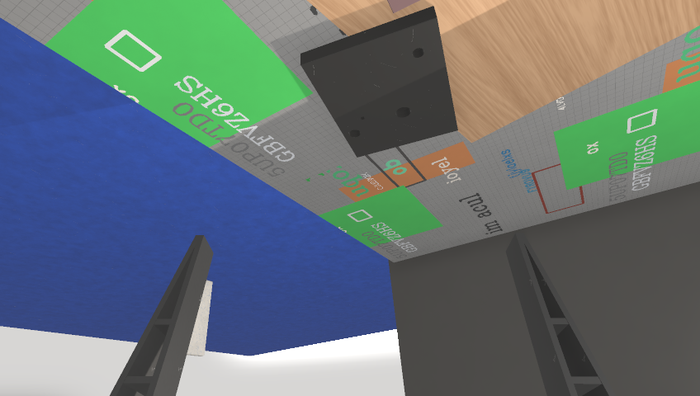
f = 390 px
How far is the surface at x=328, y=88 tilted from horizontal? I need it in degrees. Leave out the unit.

0

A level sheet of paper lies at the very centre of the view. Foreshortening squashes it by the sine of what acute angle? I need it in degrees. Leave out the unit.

30

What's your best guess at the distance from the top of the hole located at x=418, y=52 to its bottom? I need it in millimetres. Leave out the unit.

9

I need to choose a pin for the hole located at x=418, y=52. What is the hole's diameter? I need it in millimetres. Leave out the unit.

10

